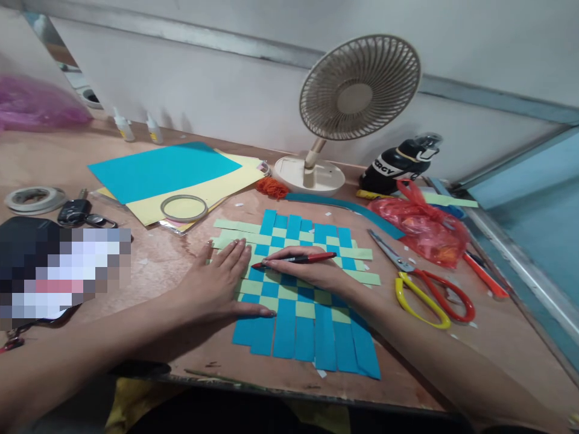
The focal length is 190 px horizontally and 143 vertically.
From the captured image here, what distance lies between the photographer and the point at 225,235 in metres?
0.345

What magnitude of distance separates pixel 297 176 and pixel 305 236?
0.201 meters

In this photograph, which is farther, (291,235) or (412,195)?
(412,195)

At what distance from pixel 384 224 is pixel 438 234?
99 mm

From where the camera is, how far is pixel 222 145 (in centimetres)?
54.6

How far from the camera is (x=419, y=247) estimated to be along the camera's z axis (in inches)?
17.97

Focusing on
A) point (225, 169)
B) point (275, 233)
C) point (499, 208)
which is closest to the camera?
point (275, 233)

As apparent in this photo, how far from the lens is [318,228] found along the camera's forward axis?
422 millimetres

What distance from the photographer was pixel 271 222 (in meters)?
0.396

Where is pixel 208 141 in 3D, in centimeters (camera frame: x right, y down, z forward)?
(-24.7, -30.5, 54.5)

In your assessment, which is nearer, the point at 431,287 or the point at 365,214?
the point at 431,287

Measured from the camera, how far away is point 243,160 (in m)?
0.499

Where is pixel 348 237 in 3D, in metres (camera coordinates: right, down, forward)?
(0.119, 0.056, 0.422)

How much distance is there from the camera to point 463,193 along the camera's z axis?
2.425ft

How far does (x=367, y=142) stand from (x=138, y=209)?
62.4cm

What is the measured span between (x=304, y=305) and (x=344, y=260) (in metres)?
0.135

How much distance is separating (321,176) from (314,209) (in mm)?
122

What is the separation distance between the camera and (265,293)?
29.8cm

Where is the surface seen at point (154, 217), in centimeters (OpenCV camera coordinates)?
(-25.1, 0.2, 31.8)

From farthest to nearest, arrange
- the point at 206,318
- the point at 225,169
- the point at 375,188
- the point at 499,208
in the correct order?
the point at 499,208, the point at 375,188, the point at 225,169, the point at 206,318

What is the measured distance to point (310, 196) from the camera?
46.8 cm

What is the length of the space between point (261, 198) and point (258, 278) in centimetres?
23.5

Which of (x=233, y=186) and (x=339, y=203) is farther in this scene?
(x=339, y=203)
